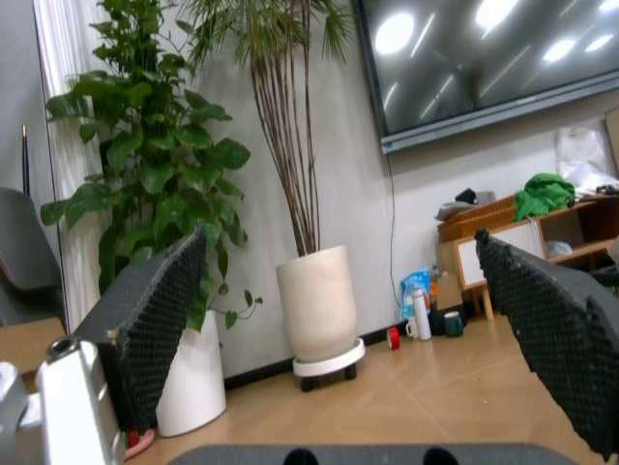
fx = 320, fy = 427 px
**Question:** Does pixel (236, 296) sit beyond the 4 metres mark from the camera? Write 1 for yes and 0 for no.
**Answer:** 0

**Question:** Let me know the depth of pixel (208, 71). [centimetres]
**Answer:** 229.6 centimetres

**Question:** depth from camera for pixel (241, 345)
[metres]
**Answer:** 2.123 metres

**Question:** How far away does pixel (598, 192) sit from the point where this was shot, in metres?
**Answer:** 1.849 metres

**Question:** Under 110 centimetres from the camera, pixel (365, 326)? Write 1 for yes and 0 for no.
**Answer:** 0

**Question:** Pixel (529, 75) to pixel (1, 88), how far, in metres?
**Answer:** 3.755 metres

